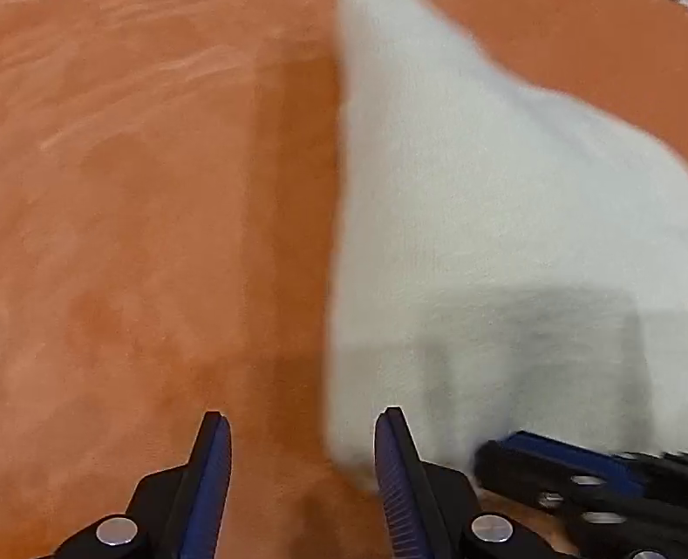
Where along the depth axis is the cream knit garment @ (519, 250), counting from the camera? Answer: 20.1 cm
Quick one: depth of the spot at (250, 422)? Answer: 21.7 cm
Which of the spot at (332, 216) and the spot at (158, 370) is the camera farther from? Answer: the spot at (332, 216)
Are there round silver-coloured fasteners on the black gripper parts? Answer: Yes, the black gripper parts have round silver-coloured fasteners on them.
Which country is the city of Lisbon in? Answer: Portugal
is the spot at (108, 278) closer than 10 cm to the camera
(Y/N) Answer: N
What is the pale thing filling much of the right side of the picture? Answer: A piece of white fabric
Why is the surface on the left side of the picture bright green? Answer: It isn't green; the surface on the left is orange.
